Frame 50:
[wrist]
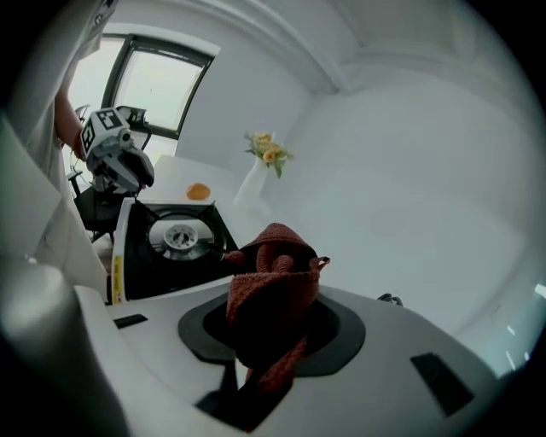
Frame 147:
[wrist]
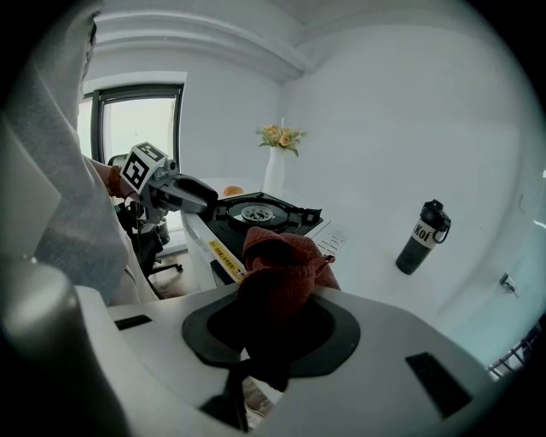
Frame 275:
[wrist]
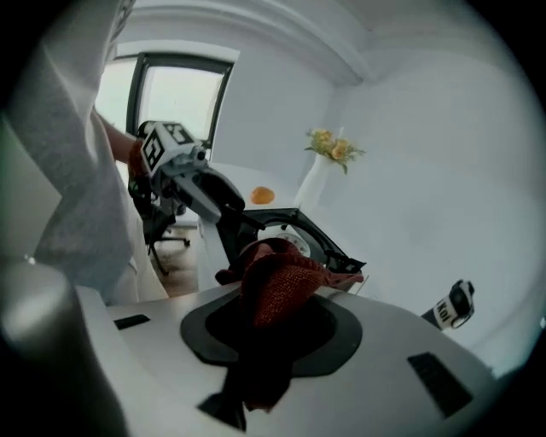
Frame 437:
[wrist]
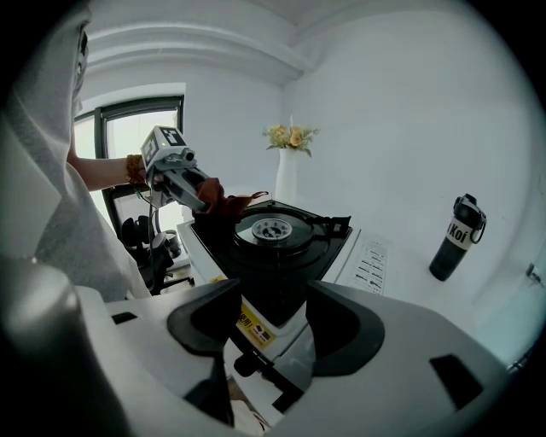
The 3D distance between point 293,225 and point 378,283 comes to 6 in.
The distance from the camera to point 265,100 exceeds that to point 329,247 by 38 in.
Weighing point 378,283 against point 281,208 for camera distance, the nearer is point 378,283.
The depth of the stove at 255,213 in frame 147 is 11 in.
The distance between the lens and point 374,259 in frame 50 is 25 in.
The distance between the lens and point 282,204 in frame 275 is 21 in.
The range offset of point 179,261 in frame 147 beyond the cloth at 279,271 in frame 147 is 41 in.
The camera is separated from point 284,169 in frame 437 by 21 in.
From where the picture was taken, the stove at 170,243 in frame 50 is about 8 in away.
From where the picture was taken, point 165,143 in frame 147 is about 41 in away.
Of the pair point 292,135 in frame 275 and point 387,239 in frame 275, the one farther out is point 292,135 in frame 275.
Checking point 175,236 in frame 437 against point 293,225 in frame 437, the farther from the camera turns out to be point 175,236 in frame 437.
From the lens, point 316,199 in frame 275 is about 21 in away.
